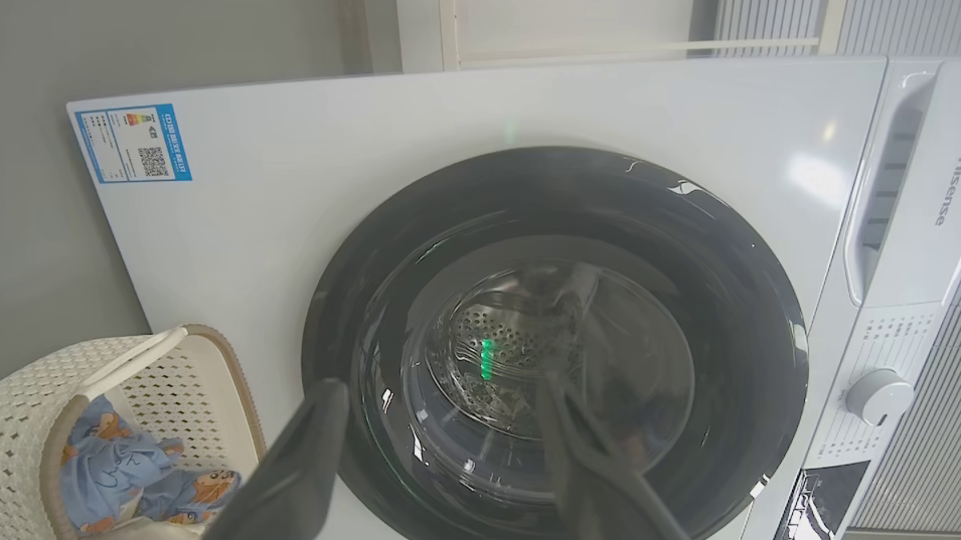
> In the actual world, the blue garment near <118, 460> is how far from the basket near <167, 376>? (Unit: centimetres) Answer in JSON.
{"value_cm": 12.3}
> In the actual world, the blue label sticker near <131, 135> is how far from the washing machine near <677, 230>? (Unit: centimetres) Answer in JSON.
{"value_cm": 49.3}
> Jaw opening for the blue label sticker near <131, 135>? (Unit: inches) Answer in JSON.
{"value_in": 2.6}
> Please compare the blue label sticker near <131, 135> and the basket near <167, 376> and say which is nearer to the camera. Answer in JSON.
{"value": "blue label sticker"}
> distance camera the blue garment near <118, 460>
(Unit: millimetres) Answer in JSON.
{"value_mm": 436}
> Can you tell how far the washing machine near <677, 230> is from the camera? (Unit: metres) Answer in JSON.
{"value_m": 0.400}
